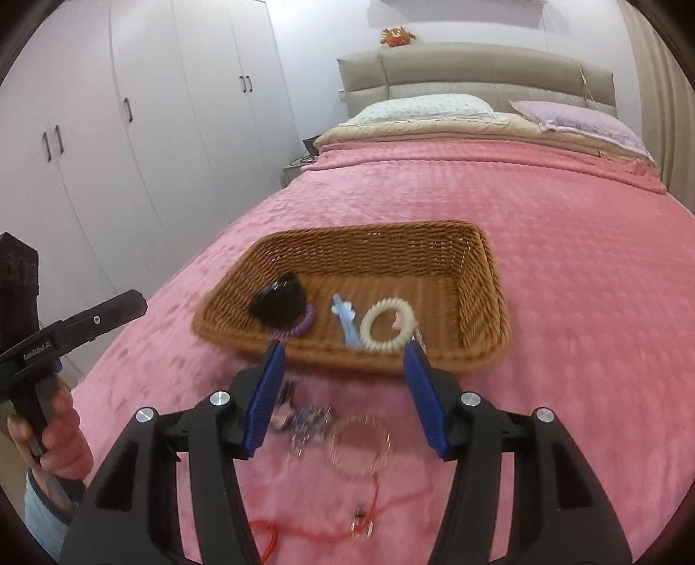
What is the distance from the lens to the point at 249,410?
7.4cm

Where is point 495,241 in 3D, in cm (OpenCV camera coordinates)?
(22.2, -6.1, 35.1)

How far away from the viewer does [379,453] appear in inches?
6.57

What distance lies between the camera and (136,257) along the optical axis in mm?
878

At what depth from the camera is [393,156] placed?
2.808 ft

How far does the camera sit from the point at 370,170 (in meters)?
0.798

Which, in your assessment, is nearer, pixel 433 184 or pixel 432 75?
pixel 433 184

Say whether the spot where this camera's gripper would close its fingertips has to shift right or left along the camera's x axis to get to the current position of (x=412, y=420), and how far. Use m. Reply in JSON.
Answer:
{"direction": "right", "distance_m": 0.050}

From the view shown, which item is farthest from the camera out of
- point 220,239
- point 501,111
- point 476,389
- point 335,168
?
point 501,111

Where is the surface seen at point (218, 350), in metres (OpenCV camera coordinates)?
(-0.151, 0.079, 0.283)

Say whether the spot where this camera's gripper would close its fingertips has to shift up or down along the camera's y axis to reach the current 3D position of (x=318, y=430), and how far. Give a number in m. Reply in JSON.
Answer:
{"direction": "down", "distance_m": 0.082}

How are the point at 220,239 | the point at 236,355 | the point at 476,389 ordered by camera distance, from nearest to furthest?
the point at 476,389, the point at 236,355, the point at 220,239

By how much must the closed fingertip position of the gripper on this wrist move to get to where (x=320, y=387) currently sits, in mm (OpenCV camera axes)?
(-24, 56, 96)

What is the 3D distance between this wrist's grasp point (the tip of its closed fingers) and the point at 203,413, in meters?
0.077

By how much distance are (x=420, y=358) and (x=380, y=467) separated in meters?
0.117

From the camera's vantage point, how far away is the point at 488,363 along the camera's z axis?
0.146 m

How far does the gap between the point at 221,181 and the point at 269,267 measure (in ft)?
3.992

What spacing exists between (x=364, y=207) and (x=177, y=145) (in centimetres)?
108.2

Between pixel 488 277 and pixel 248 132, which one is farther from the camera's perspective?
pixel 248 132

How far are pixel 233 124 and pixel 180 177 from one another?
1.645ft

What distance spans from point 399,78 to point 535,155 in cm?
100.3

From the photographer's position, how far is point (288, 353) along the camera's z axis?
18.8 cm

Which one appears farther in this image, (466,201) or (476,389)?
(466,201)

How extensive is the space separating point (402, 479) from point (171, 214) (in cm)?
130.7

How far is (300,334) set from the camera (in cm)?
26.6

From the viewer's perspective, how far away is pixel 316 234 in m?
0.336

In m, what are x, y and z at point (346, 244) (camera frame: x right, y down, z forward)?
(0.000, -0.048, 0.329)
